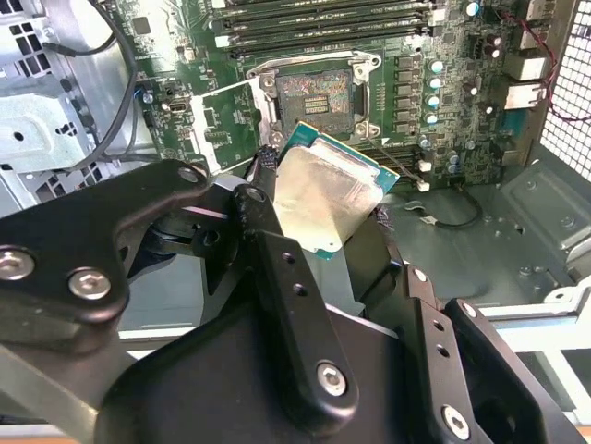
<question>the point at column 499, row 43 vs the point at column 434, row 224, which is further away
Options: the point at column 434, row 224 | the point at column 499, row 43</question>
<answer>the point at column 434, row 224</answer>
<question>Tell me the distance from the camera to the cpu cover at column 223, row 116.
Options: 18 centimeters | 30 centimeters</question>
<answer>30 centimeters</answer>
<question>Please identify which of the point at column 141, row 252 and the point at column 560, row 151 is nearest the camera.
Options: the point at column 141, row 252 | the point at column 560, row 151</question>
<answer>the point at column 141, row 252</answer>
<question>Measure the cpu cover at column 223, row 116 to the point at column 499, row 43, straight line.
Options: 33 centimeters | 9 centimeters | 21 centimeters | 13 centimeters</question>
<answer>21 centimeters</answer>
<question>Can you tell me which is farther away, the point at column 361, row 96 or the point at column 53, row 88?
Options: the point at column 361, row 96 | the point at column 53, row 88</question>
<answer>the point at column 361, row 96</answer>
